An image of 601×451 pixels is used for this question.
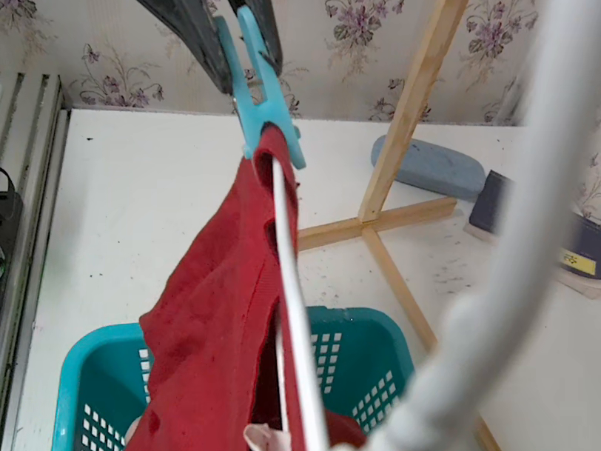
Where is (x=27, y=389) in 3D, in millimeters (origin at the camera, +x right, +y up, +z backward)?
(-242, -138, -446)

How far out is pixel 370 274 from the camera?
0.583 metres

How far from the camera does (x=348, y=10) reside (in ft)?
2.369

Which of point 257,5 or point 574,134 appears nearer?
point 574,134

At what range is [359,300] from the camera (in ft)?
1.830

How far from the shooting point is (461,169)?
68.4 cm

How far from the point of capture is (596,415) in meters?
0.507

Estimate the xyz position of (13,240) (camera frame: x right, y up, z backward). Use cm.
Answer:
(-29.7, -1.7, -53.9)

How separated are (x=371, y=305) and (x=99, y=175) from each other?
1.164 feet

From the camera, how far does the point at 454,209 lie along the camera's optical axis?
675mm

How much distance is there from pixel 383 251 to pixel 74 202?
361 millimetres

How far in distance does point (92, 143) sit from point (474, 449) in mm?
555

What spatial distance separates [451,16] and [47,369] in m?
0.458

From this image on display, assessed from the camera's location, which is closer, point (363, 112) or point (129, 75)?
point (129, 75)

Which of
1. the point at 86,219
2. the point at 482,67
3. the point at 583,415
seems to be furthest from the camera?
the point at 482,67

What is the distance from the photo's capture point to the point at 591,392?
52.5cm

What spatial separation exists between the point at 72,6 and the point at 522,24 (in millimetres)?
634

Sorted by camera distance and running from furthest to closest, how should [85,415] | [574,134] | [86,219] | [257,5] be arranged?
1. [86,219]
2. [85,415]
3. [257,5]
4. [574,134]

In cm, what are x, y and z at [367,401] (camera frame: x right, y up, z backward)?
(6.2, -14.8, -43.3)

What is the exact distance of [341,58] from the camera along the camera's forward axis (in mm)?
771

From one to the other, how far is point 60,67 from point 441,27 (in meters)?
0.532

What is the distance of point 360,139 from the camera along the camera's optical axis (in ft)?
2.410

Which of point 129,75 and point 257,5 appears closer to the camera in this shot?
point 257,5
